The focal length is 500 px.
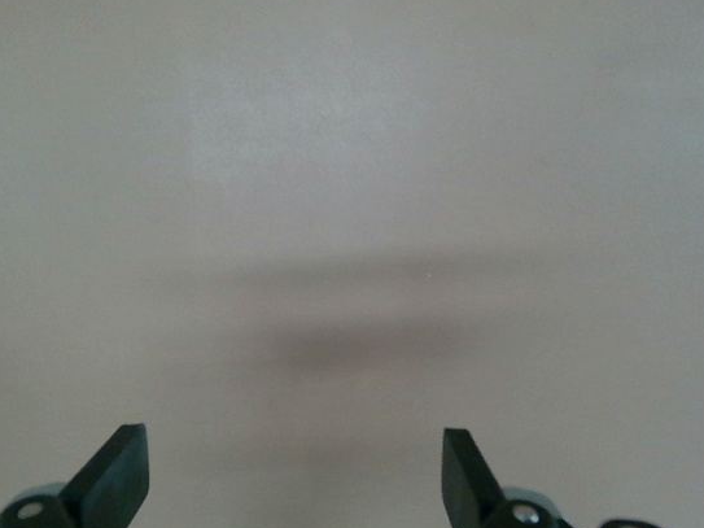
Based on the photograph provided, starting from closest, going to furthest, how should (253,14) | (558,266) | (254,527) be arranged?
1. (253,14)
2. (558,266)
3. (254,527)

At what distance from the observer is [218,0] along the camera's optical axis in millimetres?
498

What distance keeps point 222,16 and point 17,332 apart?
0.41 meters

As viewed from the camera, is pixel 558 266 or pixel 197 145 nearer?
pixel 197 145

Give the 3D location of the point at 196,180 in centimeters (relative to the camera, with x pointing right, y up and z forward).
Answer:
(-16.5, 8.8, 52.5)

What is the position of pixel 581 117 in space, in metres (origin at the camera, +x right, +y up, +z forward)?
(0.241, 0.154, 0.532)

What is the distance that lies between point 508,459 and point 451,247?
0.853 ft

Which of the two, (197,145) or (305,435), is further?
(305,435)

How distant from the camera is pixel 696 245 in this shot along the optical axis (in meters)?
0.56

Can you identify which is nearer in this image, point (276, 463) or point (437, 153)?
point (437, 153)

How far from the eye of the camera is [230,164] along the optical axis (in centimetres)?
52.4

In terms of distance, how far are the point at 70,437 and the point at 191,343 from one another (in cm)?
18.5

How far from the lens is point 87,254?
53.3cm

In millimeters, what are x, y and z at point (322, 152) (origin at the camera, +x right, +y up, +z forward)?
(-32, 117, 526)

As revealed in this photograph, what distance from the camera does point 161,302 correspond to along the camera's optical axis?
54.4cm

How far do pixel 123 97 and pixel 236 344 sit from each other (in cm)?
28.8

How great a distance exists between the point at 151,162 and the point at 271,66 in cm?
16.2

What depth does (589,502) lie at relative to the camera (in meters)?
0.60

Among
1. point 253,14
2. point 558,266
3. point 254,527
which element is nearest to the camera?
point 253,14

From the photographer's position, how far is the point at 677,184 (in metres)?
0.55

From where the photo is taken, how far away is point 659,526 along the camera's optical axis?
609 mm

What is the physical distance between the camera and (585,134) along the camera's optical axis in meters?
0.54

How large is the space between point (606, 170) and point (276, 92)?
14.13 inches
